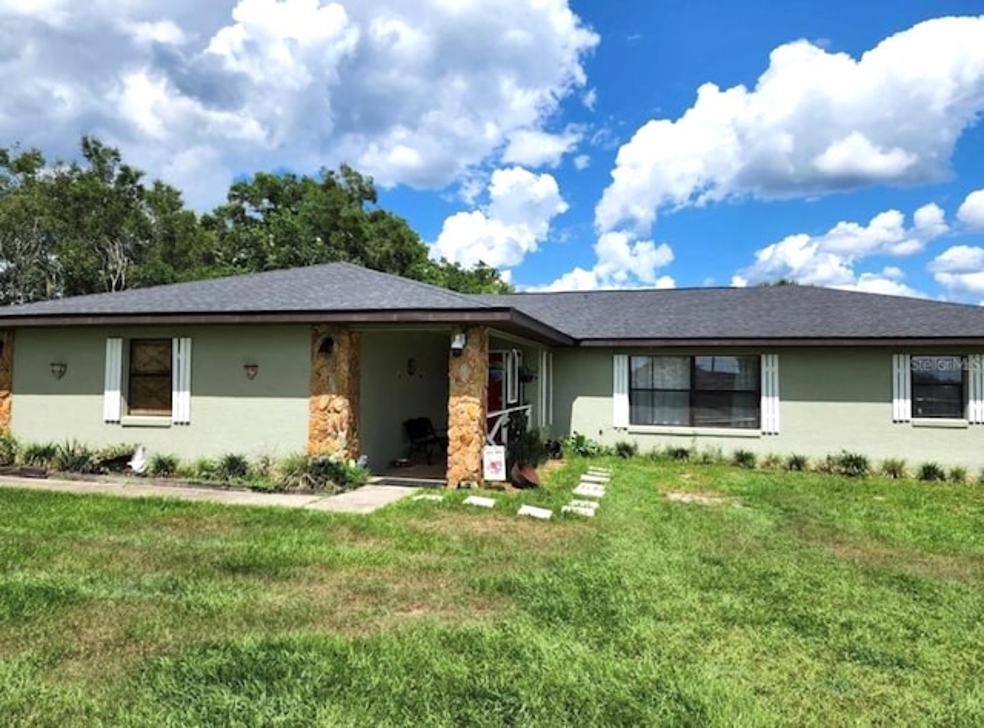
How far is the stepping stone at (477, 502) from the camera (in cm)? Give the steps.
Opposite edges: (464, 499), (495, 503)
Actual size ≈ 38.1 cm
Size in pixels = sqrt((495 - 464)^2 + (503 - 499)^2) = 31 px
Focal length ≈ 620 px
Depth = focal length * actual size / size in pixels = 620 * 38.1 / 31 = 762.0 cm
